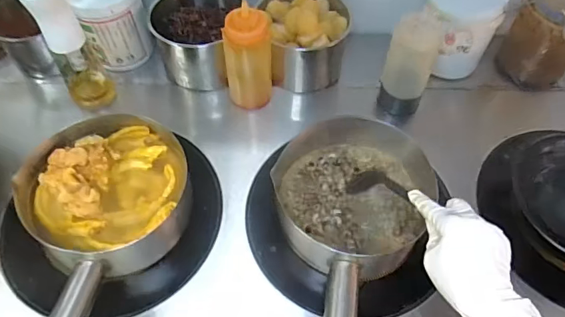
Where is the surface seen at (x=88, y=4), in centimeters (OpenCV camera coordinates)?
(-26.9, -21.5, 65.3)

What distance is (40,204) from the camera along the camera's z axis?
0.625 m

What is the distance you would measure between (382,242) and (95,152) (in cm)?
40.0

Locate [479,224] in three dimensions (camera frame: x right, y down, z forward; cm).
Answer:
(18.5, 6.2, 43.9)

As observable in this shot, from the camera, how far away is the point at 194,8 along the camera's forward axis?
29.21 inches

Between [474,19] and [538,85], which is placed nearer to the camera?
[474,19]

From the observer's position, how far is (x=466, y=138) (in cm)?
96.8

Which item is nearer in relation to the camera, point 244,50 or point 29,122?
point 244,50

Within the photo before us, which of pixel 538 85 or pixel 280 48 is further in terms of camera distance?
pixel 538 85

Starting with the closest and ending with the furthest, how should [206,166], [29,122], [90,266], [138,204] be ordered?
1. [90,266]
2. [138,204]
3. [206,166]
4. [29,122]

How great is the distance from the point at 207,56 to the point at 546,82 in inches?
22.38

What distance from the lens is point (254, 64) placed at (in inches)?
26.90

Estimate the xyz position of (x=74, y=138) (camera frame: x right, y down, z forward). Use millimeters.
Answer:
(-278, -27, 644)

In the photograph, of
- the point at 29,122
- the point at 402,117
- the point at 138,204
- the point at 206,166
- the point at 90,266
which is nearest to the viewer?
the point at 90,266

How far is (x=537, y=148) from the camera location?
2.017ft

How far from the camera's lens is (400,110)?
2.444 feet

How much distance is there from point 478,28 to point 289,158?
35.1cm

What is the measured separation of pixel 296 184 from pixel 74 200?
0.942 ft

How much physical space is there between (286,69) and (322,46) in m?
0.077

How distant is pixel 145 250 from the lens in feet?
2.025

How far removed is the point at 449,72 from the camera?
0.754 meters

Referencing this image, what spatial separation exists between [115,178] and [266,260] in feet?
0.755

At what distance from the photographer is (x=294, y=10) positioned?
0.722m
